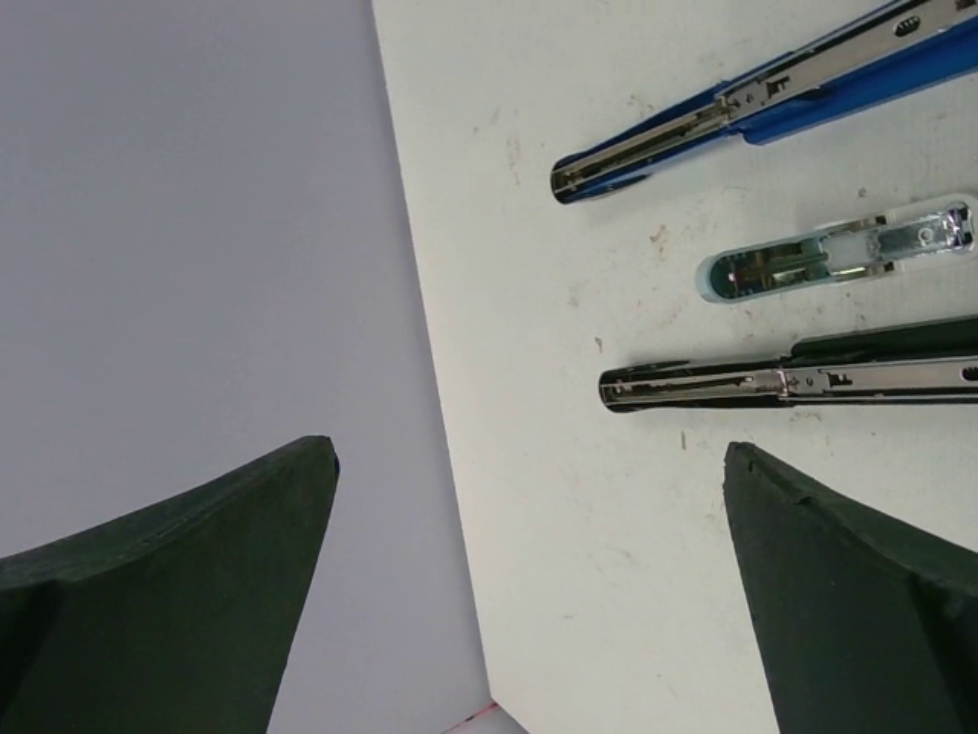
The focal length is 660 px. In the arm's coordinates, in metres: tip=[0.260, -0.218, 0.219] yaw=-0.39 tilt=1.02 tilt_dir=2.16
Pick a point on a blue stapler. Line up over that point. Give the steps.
Blue stapler: pixel (920, 42)
Going straight down, the gripper lands at: (963, 301)
Error right in the picture ~ -0.022 m
Error up in the picture ~ 0.093 m
Picture right, in the arm's axes = (cos(yaw), sin(yaw)) = (cos(-0.39), sin(-0.39)) = (0.925, -0.380)
Picture up, in the arm's axes = (-sin(yaw), cos(yaw)) = (0.380, 0.925)
Move = error right * picture right + error up * picture up = -0.022 * (0.925, -0.380) + 0.093 * (0.380, 0.925) = (0.015, 0.094) m
Target = tip + move = (0.260, -0.218) + (0.015, 0.094) = (0.275, -0.124) m
Distance to move = sqrt(0.015**2 + 0.094**2) = 0.095 m
Lined up to begin with (within 0.02 m)? 0.095 >= 0.02, so no
